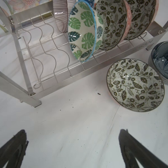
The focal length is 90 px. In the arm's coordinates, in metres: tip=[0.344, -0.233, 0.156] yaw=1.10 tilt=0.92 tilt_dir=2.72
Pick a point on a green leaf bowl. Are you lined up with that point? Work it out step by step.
Green leaf bowl: pixel (83, 31)
Going straight down, the gripper lands at: (76, 132)
Gap right in the image ≈ 0.029 m
Gap up in the image ≈ 0.243 m
Image right, in the arm's axes = (cos(yaw), sin(yaw)) = (cos(1.10), sin(1.10)) = (0.454, 0.891)
Image up, in the arm's axes = (-sin(yaw), cos(yaw)) = (-0.891, 0.454)
Move = gap right * image right + gap up * image up = 0.029 * (0.454, 0.891) + 0.243 * (-0.891, 0.454) = (-0.203, 0.136) m
Goal = tip + move = (0.344, -0.233) + (-0.203, 0.136) = (0.141, -0.097) m
Distance to move = sqrt((-0.203)^2 + 0.136^2) = 0.244 m
Lined up (within 0.02 m)? 0.244 >= 0.02, so no
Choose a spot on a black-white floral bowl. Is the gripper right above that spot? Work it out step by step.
Black-white floral bowl: pixel (135, 84)
Going straight down, the gripper lands at: (76, 132)
Gap right in the image ≈ 0.158 m
Gap up in the image ≈ 0.103 m
Image right, in the arm's axes = (cos(yaw), sin(yaw)) = (cos(1.10), sin(1.10)) = (0.454, 0.891)
Image up, in the arm's axes = (-sin(yaw), cos(yaw)) = (-0.891, 0.454)
Move = gap right * image right + gap up * image up = 0.158 * (0.454, 0.891) + 0.103 * (-0.891, 0.454) = (-0.020, 0.188) m
Goal = tip + move = (0.344, -0.233) + (-0.020, 0.188) = (0.324, -0.045) m
Distance to move = sqrt((-0.020)^2 + 0.188^2) = 0.189 m
Lined up (within 0.02 m)? 0.189 >= 0.02, so no
